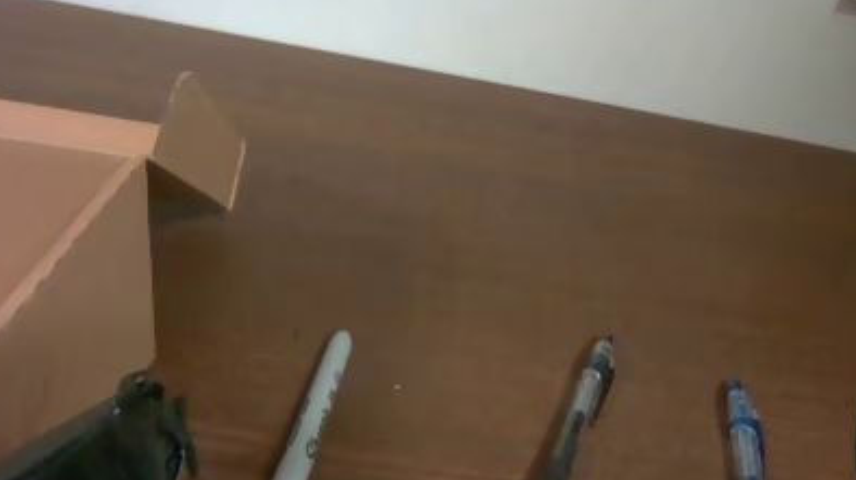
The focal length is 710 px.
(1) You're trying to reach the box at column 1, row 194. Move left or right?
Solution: left
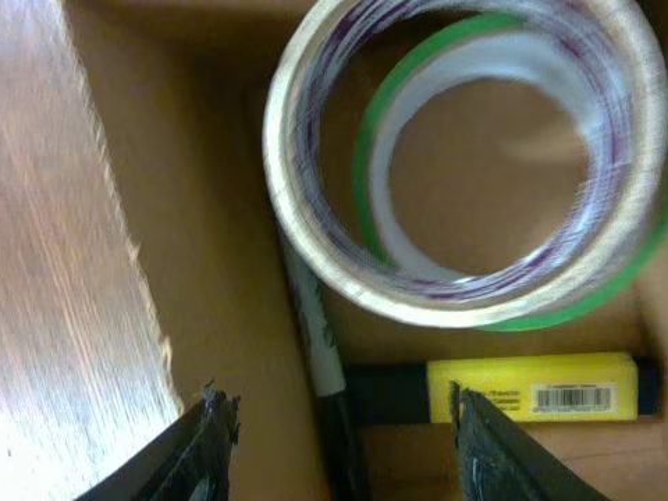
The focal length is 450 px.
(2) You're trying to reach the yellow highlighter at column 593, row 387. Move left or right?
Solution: right
